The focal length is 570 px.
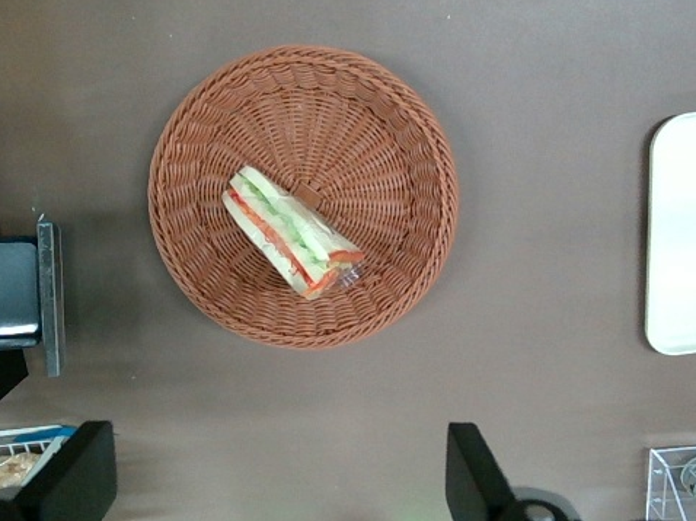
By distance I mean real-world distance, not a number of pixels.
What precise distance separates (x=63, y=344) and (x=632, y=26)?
2.071 feet

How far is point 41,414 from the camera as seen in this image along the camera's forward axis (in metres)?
0.659

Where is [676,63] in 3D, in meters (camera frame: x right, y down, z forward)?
(0.318, -0.192, 0.553)

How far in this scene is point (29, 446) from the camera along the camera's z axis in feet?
2.155

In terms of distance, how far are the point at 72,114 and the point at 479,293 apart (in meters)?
0.465

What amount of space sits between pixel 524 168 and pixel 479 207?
6.0 centimetres

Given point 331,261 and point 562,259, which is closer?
point 331,261

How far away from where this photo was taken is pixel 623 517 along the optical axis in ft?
2.364

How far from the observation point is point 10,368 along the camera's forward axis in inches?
23.52

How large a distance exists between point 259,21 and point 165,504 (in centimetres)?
58.1

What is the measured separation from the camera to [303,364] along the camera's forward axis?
0.647 metres

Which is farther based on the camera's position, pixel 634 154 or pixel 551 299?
pixel 551 299

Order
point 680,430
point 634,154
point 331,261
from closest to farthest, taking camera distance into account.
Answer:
point 331,261 → point 634,154 → point 680,430

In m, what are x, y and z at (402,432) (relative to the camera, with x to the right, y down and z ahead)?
(0.064, 0.205, 0.677)

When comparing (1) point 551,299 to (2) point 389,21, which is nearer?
(2) point 389,21

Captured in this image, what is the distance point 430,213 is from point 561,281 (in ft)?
0.591

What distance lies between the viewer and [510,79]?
55.4 centimetres

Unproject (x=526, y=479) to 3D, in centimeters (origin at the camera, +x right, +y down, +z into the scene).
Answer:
(21.8, 26.8, 70.1)

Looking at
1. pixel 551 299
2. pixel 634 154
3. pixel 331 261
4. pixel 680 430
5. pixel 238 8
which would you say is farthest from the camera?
pixel 680 430

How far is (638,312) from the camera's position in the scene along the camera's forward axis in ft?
2.080

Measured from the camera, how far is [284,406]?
66.3cm

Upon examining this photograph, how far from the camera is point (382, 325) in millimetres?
570

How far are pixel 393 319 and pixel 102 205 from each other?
0.326m
